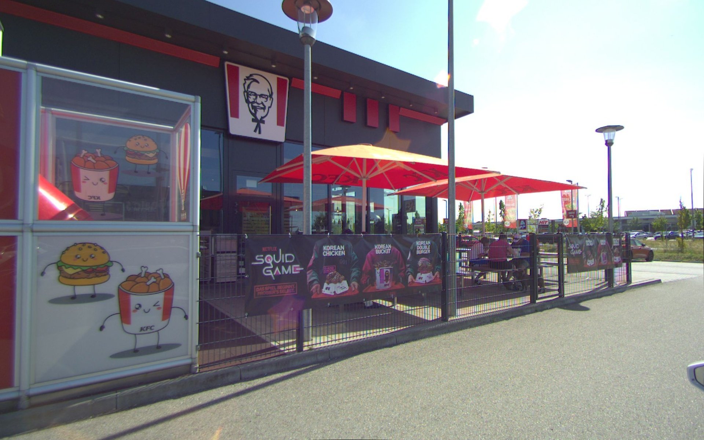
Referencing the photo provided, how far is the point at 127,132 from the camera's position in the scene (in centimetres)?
409

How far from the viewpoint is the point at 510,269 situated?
822 cm

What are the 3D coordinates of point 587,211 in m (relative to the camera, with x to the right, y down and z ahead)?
(40.46, -1.97, 62.62)

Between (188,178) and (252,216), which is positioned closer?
(188,178)

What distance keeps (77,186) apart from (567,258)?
334 inches

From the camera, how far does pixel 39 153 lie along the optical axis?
3.67m

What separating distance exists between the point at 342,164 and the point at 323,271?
5.03m

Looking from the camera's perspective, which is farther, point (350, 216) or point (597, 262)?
point (350, 216)

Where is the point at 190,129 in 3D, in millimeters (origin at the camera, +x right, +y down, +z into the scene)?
(-1564, -857, 3442)

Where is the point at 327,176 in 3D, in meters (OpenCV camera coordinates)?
(-0.71, -1.16, 9.47)

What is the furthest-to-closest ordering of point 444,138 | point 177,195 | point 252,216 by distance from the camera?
point 252,216
point 444,138
point 177,195

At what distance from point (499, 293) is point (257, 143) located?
7.71m

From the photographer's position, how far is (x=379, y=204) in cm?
1626

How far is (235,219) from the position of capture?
10320 mm

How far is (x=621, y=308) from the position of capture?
21.9 ft

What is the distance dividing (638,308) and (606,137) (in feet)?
16.6

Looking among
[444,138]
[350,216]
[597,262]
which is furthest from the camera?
[350,216]

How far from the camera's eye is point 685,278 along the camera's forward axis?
10.8 metres

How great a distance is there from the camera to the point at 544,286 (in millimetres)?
8385

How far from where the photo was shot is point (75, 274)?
2.93 metres

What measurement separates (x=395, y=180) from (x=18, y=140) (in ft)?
26.7

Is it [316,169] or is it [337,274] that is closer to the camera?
[337,274]

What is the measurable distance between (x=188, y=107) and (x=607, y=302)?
312 inches
